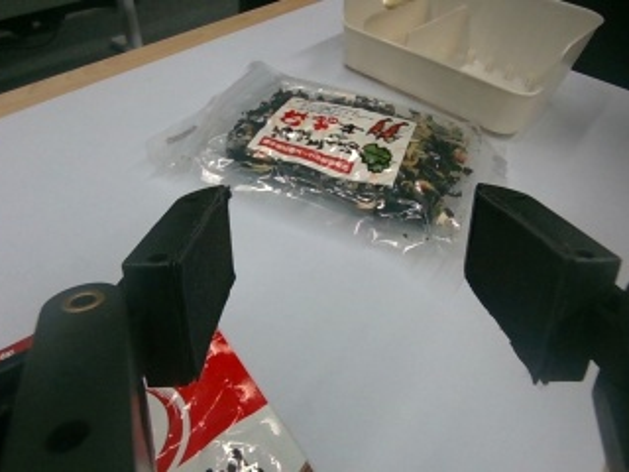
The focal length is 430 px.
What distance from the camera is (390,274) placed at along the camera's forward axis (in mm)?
292

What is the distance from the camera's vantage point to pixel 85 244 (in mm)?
290

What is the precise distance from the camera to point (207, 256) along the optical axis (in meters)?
0.087

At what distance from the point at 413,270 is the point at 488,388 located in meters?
0.089

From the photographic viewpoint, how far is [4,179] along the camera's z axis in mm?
327

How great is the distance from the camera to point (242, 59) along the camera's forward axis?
48.8 cm

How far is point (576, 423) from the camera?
0.232 metres

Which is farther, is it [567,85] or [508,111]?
[567,85]

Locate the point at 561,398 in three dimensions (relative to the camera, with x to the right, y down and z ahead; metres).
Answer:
(0.143, 0.094, 0.242)

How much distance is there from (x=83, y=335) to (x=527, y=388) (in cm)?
25.0

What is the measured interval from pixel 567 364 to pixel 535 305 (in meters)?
0.012

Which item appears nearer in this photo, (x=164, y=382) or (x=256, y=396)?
(x=164, y=382)

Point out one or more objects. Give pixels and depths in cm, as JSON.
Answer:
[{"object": "red bag", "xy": [225, 413], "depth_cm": 21.9}, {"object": "white tray", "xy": [466, 48], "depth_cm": 50.5}]

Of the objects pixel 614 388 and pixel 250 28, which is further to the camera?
pixel 250 28

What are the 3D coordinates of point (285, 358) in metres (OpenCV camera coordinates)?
(-0.016, 0.070, 0.245)

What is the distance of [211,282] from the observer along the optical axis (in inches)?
3.52

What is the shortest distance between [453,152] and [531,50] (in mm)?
206

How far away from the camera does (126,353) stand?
0.061m
